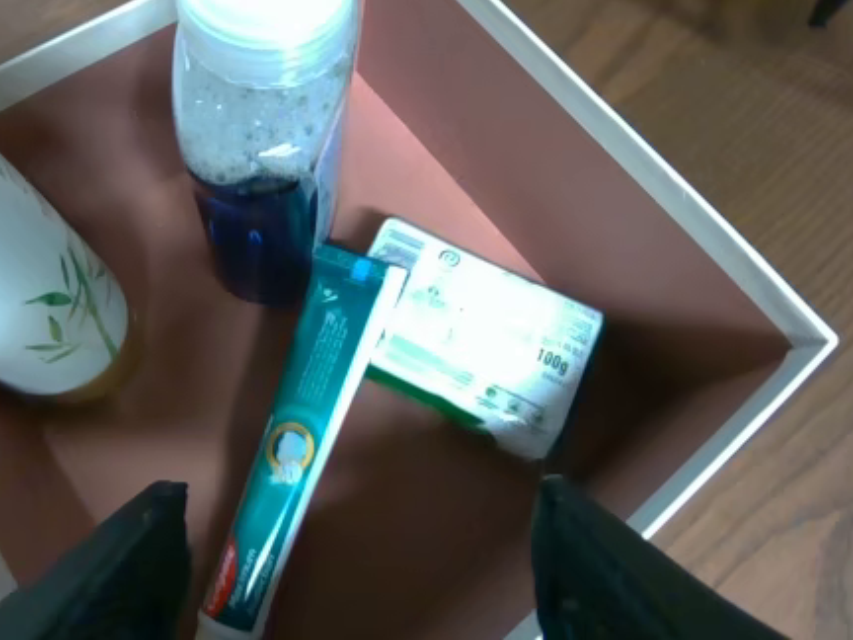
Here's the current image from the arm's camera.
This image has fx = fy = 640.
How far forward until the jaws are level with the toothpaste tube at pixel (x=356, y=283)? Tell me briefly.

Roughly 5 inches ahead of the tips.

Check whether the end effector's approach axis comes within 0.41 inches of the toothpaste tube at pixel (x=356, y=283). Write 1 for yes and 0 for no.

0

